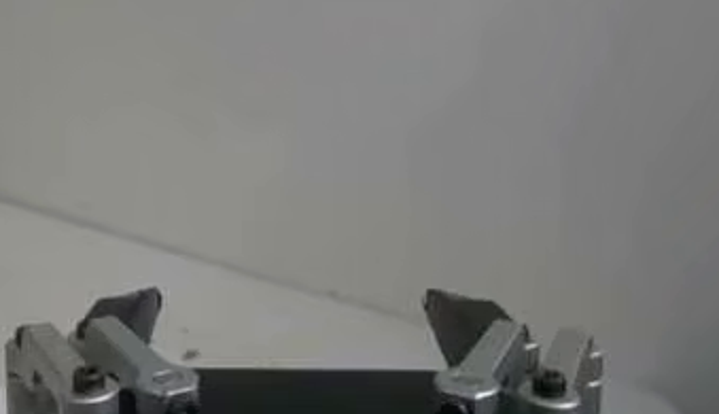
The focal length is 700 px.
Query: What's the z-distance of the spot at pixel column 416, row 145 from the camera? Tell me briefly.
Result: It's about 55.8 cm away.
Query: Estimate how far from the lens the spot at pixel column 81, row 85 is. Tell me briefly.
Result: Close to 57.5 cm.
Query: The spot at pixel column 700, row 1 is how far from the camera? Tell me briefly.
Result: Depth: 51.1 cm.
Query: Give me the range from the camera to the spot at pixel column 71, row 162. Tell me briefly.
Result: 59.4 cm.
